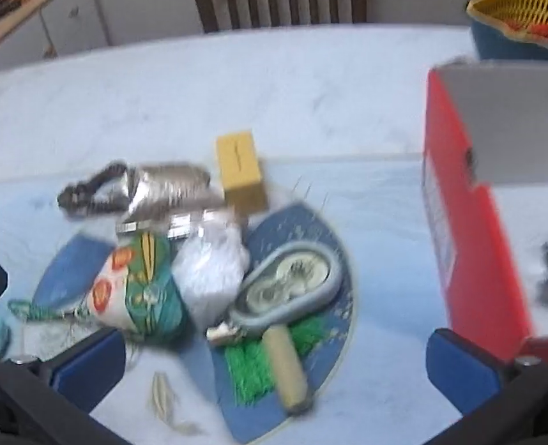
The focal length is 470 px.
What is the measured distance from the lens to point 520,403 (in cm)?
7.1

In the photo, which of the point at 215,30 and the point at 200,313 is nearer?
the point at 200,313

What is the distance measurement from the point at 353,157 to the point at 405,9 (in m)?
1.019

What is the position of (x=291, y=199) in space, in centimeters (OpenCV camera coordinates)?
(1.4, -1.9, 38.5)

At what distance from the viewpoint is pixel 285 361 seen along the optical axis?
259 millimetres

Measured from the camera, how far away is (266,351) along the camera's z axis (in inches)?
10.62

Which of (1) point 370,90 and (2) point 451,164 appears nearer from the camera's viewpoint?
(2) point 451,164

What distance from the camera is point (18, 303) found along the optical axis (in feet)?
1.125

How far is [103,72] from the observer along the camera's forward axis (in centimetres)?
62.6

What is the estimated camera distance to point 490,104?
1.011 feet

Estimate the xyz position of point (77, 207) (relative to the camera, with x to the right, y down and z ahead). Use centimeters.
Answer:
(-17.6, -1.4, 40.0)

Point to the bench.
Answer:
(162, 93)

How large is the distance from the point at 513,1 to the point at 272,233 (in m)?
0.435

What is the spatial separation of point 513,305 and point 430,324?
123 mm

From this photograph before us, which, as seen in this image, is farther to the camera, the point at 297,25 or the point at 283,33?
the point at 297,25

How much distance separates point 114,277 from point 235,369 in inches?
3.86

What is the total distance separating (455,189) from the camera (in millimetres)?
257

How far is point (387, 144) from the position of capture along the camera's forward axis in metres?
0.420
